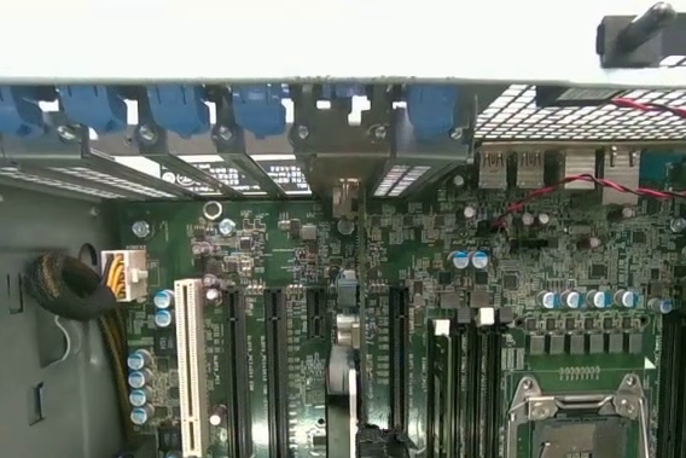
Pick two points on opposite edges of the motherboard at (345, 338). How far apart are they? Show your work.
Real size ≈ 27.5 cm
Edge pixels: (128, 332), (662, 348)
Size in the image = √((662 − 128)² + (348 − 332)²) = 534 px
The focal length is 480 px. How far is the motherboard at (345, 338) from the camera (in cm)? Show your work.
Distance = focal length × real size ÷ size in the image = 480 × 27.5 ÷ 534 = 24.7 cm
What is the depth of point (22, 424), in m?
0.17
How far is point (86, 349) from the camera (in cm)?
21.3
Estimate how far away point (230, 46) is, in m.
0.08
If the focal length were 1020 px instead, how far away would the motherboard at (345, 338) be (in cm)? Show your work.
Distance = focal length × real size ÷ size in the image = 1020 × 27.5 ÷ 534 = 52.5 cm
